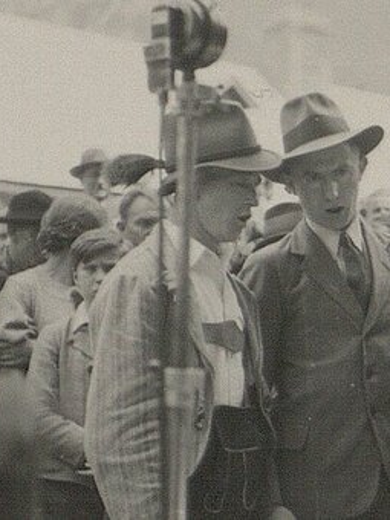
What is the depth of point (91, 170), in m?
3.541
